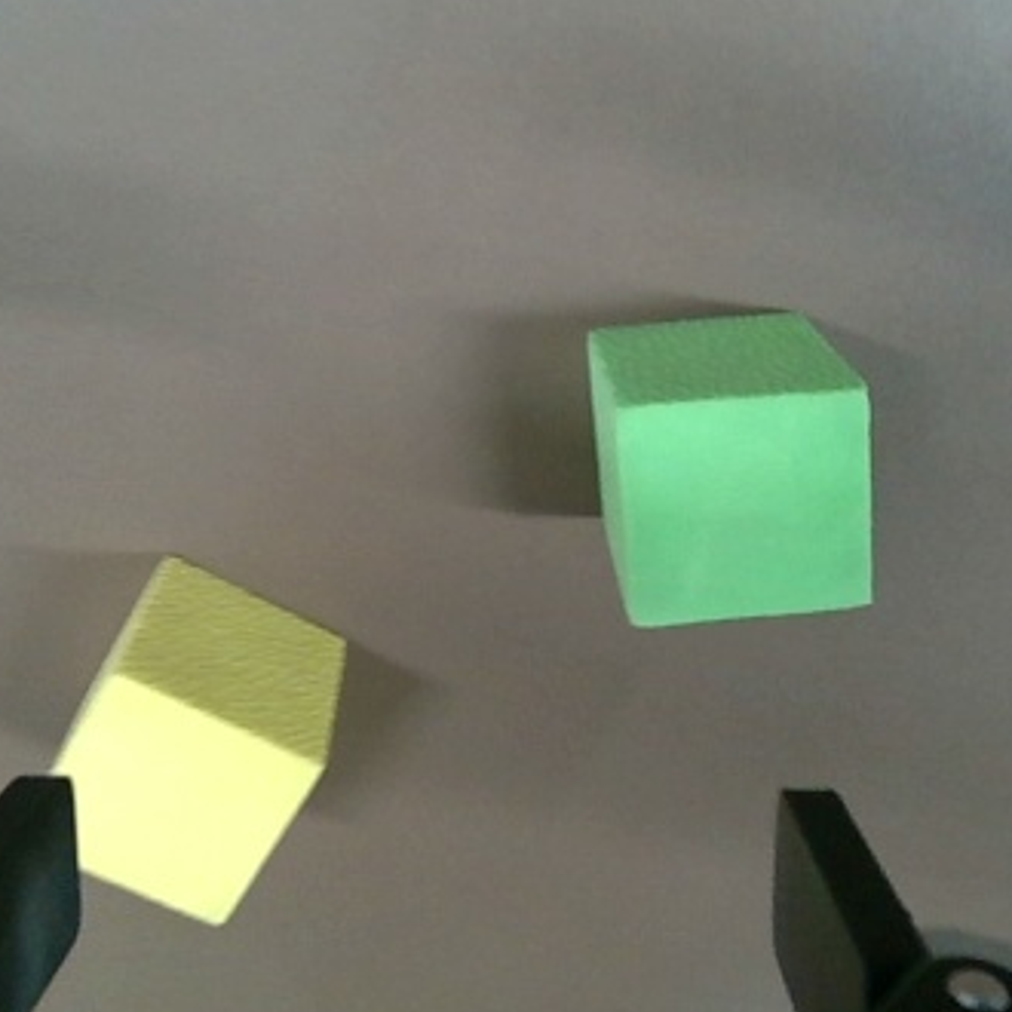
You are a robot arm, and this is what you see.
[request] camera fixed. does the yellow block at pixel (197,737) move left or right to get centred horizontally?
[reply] right
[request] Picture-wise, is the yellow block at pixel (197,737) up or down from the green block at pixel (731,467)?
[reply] down
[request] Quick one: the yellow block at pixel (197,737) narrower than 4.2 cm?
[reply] no
